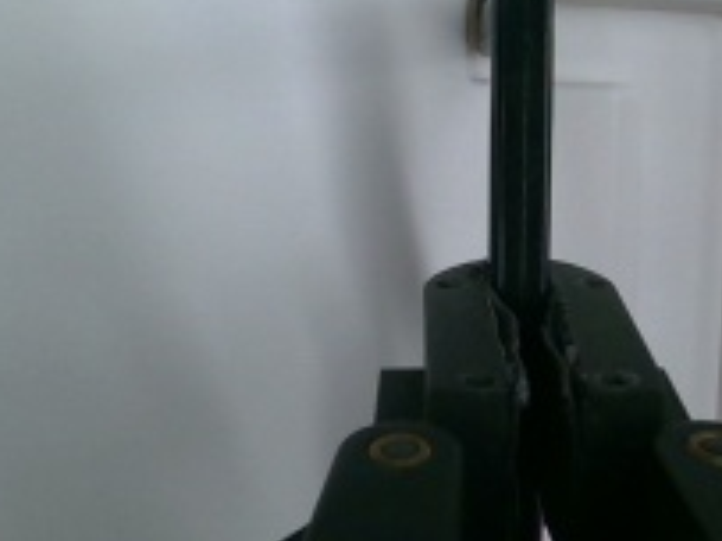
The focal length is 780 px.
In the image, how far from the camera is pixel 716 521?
59 mm

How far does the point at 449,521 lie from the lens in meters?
0.062

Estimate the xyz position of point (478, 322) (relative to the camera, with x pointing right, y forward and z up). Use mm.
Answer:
(14, 92, -6)

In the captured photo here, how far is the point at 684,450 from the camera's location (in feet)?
0.227

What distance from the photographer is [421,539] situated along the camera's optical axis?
6.0cm

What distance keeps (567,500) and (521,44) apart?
54 mm

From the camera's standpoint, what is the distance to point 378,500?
0.215 feet

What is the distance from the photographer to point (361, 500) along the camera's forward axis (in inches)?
2.59

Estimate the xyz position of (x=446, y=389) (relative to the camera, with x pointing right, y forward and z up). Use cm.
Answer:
(0.9, 7.8, -1.2)

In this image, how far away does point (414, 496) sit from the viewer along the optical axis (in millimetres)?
66

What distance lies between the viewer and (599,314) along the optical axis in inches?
3.58

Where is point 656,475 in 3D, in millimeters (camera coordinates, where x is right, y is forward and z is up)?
(28, 70, -19)

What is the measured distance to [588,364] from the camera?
7.9 cm

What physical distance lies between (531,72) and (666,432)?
0.153 ft
